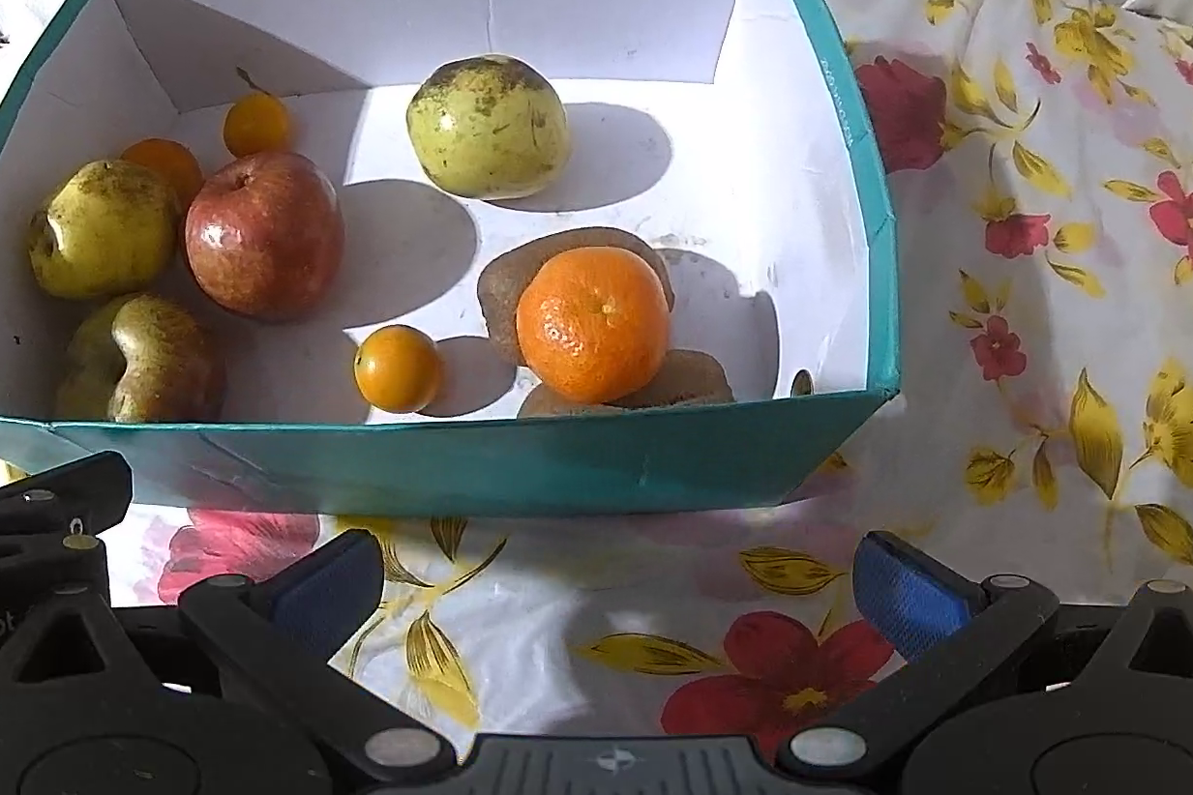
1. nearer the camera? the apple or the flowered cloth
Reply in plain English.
When the apple and the flowered cloth are compared by distance to the camera, the closer is the apple.
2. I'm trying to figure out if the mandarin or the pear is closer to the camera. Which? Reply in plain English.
Checking the mandarin against the pear, the one with less depth is the mandarin.
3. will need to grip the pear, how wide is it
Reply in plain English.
The real-world width of the pear is close to 5.9 centimetres.
